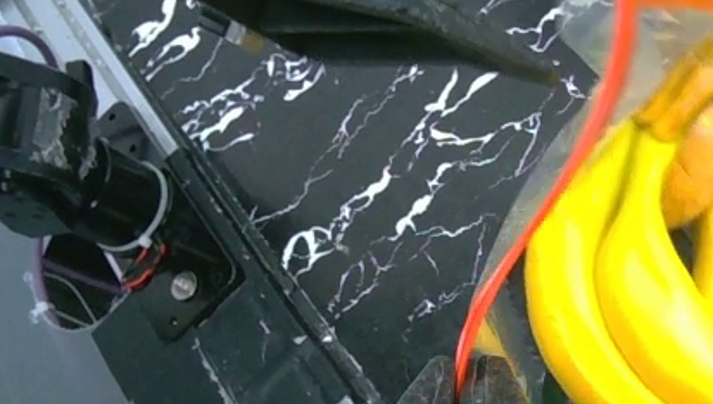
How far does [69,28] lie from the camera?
666mm

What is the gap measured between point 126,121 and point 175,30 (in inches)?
3.20

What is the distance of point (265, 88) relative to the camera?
555mm

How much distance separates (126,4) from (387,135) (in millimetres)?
290

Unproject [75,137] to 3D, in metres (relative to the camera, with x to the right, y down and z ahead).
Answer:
(-0.153, -0.034, 0.462)

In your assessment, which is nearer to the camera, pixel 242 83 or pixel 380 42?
pixel 380 42

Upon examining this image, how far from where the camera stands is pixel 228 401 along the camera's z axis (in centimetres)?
46.9

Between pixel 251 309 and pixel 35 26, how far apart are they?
373mm

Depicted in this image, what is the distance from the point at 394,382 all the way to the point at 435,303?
5.1 centimetres

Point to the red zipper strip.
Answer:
(577, 159)

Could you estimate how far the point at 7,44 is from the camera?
0.708 m

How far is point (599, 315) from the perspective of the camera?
0.185m

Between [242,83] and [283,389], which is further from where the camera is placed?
[242,83]

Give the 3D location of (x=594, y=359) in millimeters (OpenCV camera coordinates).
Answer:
(60, 40, 181)

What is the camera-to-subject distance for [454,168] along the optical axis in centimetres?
45.3

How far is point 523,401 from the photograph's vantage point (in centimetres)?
11.3

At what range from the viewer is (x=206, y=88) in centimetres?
58.3

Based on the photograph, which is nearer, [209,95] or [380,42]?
[380,42]
